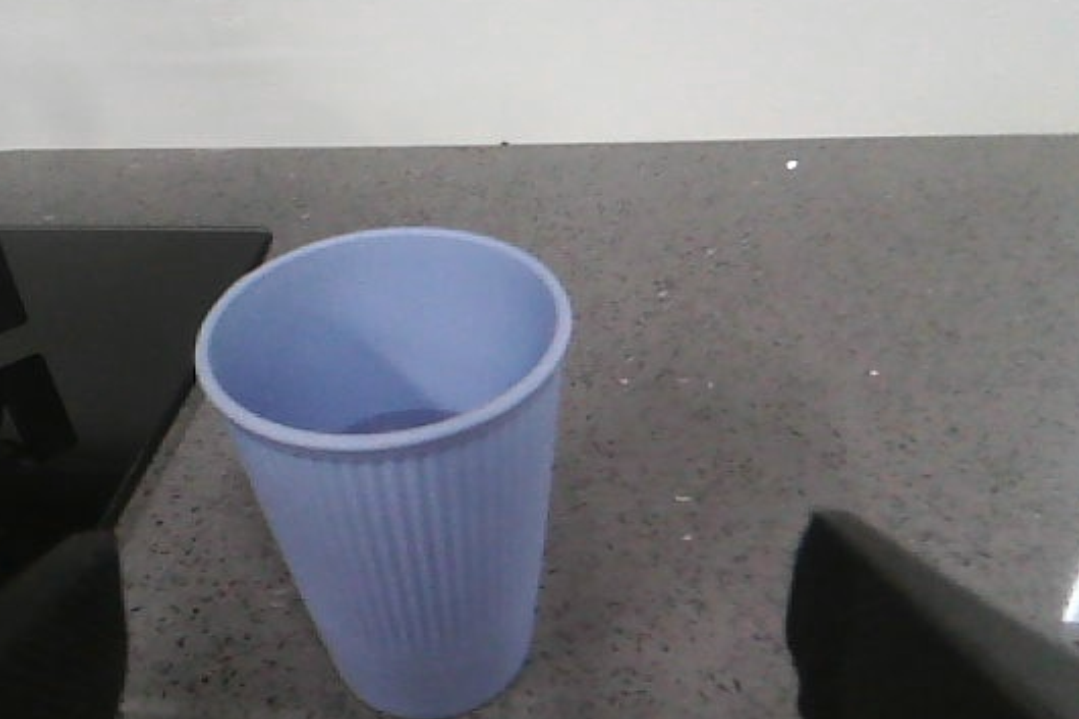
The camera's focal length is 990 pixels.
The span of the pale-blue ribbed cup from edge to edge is 69 mm.
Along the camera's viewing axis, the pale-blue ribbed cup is 270 mm out.
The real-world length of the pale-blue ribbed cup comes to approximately 117 mm.
